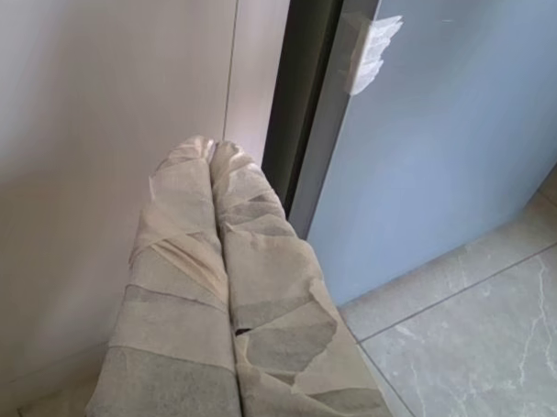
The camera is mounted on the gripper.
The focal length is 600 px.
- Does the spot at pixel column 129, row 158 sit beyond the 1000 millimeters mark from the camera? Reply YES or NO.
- NO
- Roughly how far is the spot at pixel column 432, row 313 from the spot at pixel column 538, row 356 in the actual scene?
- 187 millimeters
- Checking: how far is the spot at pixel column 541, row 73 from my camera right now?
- 878 millimeters
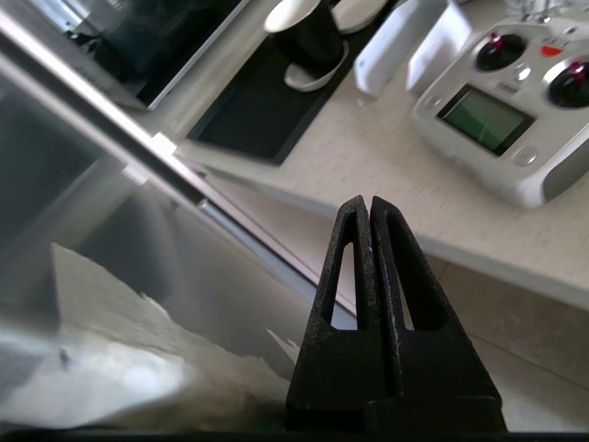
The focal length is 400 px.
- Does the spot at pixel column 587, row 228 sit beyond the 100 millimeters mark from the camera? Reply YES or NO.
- YES
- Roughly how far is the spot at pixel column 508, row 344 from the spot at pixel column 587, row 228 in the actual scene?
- 896 millimeters
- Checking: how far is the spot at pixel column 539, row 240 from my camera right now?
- 294 millimeters
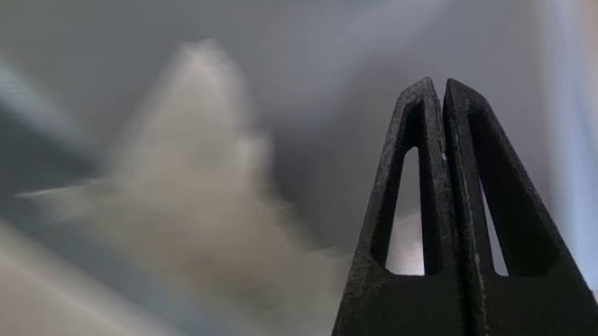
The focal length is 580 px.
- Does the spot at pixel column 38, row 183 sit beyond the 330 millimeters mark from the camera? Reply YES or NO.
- YES
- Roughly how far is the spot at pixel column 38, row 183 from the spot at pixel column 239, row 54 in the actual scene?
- 272 millimeters
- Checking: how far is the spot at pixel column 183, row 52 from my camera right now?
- 648 millimeters
